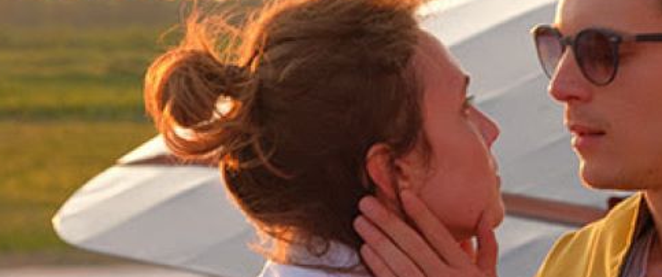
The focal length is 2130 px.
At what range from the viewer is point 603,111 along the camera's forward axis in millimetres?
2948

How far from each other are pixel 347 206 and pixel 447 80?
190mm

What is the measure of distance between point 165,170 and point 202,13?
6815 millimetres

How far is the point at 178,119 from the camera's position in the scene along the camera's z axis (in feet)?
8.43

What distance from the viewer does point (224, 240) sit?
28.5 ft

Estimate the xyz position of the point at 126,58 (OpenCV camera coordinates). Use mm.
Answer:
(-4674, -1837, 49309)

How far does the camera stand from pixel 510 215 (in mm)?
8212

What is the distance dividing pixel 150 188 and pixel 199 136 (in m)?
6.90

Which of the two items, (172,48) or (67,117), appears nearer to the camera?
(172,48)

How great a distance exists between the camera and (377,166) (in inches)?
97.7

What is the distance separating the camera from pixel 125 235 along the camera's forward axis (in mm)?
9033

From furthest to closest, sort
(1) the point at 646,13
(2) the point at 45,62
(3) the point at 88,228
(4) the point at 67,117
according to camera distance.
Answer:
(2) the point at 45,62 → (4) the point at 67,117 → (3) the point at 88,228 → (1) the point at 646,13

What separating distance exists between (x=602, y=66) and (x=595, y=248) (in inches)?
12.7

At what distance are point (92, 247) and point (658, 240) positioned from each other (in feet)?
19.9

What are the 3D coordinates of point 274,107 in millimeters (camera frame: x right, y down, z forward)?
(-65, -36, 2478)

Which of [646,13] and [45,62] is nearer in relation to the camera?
[646,13]

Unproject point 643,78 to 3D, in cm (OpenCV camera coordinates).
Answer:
(43, -8, 295)

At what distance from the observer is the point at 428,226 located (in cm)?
252

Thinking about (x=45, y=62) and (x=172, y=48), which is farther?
(x=45, y=62)

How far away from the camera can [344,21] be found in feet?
8.10

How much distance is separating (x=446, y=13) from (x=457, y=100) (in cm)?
832

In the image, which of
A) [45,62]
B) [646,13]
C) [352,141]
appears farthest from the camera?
[45,62]

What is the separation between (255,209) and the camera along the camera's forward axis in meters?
2.54
